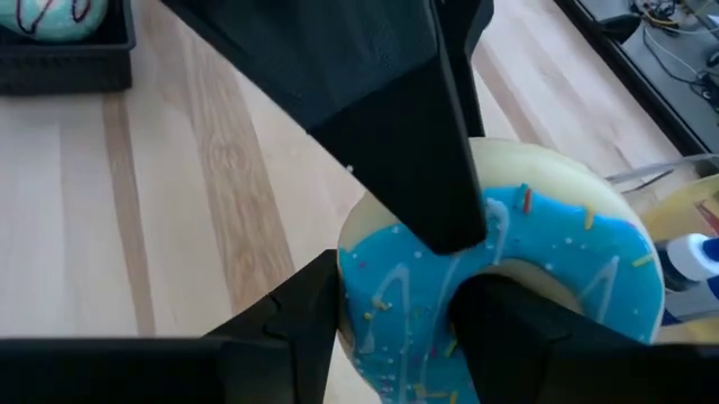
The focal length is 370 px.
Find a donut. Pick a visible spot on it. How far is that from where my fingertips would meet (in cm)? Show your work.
Where the fingertips would meet: at (395, 266), depth ~ 10.9 cm
Donut: at (567, 242), depth ~ 7.7 cm
Ahead = object depth - fingertip depth = 7.7 - 10.9 = -3.2 cm
Right of the fingertips ~ 3.3 cm
Down from the fingertips ~ -1.0 cm
Total distance = sqrt(ahead**2 + right**2 + down**2) = sqrt((-3.2)**2 + 3.3**2 + (-1.0)**2) = 4.7 cm
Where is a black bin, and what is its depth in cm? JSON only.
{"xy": [83, 66], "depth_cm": 25.2}
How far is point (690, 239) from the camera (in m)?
0.228
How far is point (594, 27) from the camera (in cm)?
52.0
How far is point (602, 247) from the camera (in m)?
0.077
